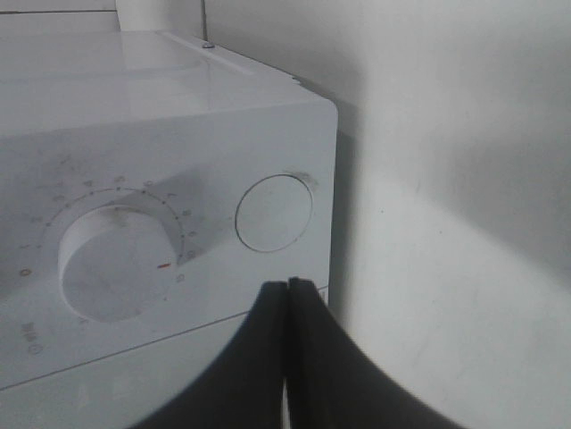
(1) Camera distance of the point at [2, 155]? Report lengths in inches.
Solution: 5.4 inches.
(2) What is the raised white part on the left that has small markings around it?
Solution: It is a control knob.
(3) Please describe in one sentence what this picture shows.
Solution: The picture shows part of a white box-like device with controls on its face, resting against a plain light grey surface, with a dark gripper at the bottom of the view.
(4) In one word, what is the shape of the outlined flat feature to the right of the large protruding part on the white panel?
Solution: Round
